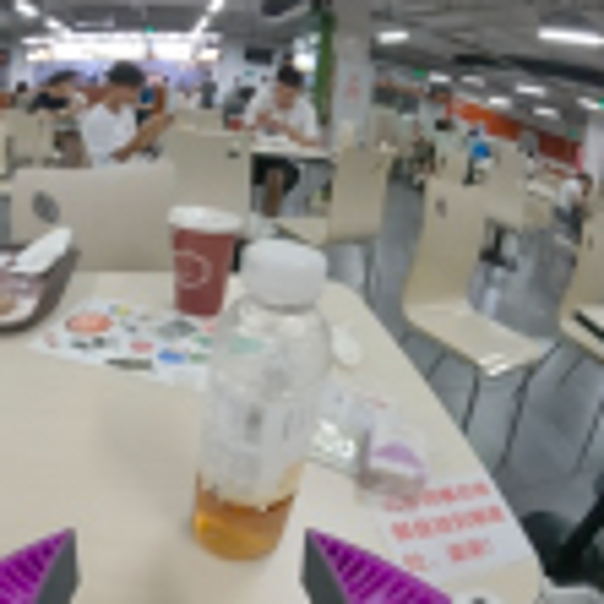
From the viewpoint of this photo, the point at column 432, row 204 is 147 cm away.
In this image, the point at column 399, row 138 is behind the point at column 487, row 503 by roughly 683 cm.
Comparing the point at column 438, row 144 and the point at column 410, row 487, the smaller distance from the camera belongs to the point at column 410, row 487.
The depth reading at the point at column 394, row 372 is 55 cm.
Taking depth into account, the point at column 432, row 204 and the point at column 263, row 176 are 180 cm apart.
